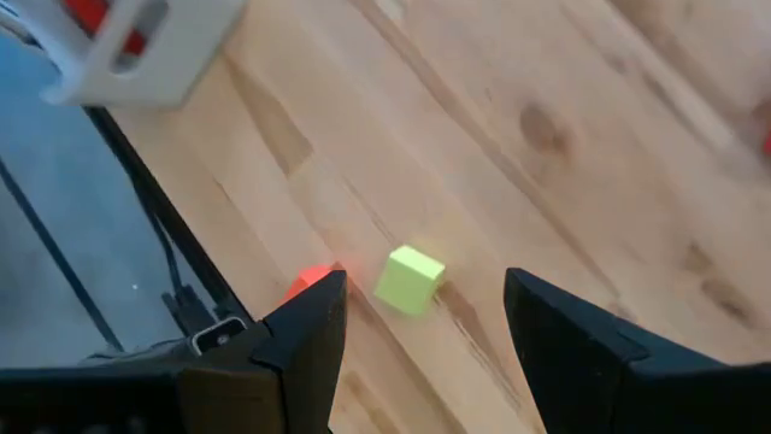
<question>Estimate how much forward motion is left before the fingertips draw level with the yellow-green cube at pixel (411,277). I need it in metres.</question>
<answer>That'd be 0.103 m.</answer>
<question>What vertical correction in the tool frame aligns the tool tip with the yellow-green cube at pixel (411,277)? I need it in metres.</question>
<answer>It's 0.056 m down in the gripper's frame.</answer>
